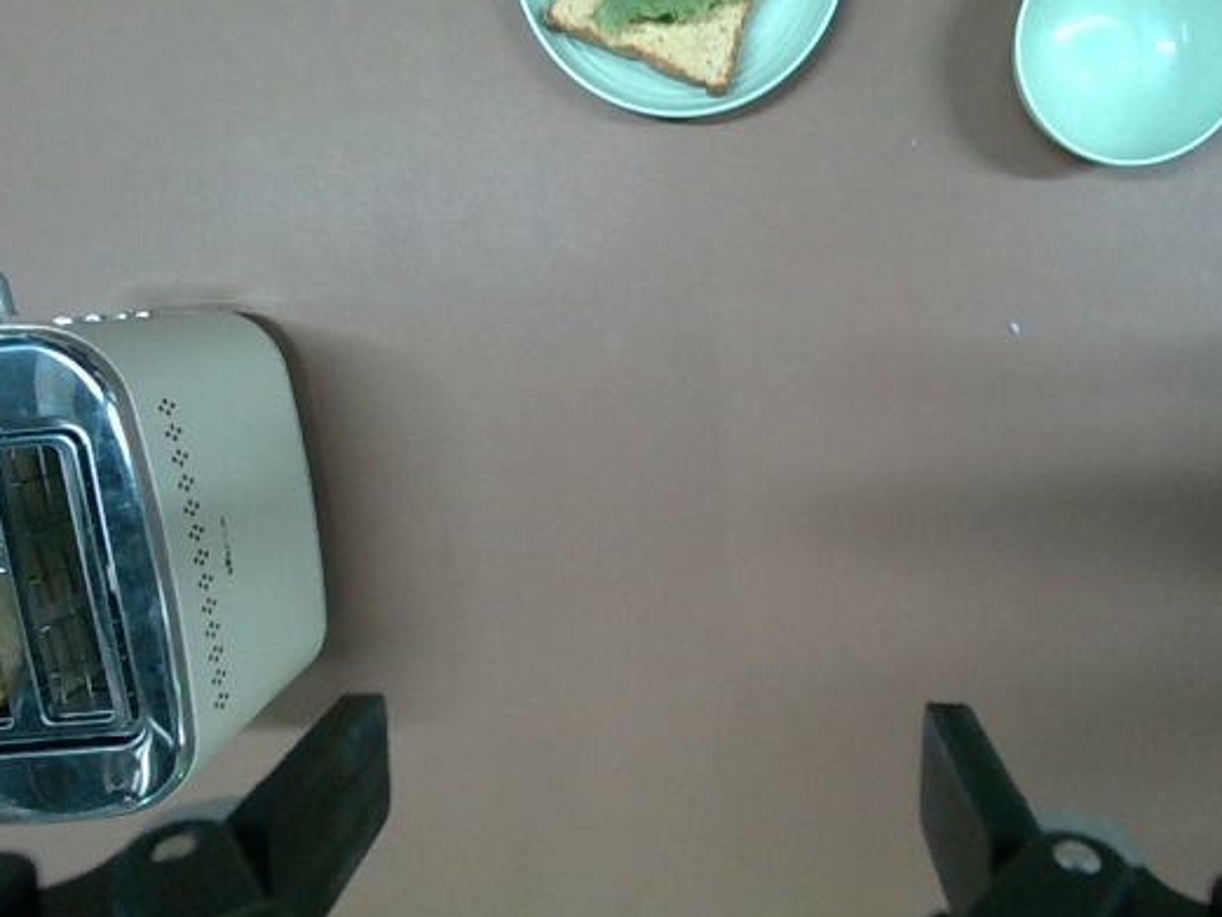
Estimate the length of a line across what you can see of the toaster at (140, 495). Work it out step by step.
Real size ≈ 26.2 cm
Edges: (140, 310), (140, 807)
Apparent size = 807 − 310 = 497 px
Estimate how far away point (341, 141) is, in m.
0.573
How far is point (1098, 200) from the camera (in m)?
0.568
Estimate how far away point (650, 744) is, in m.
0.631
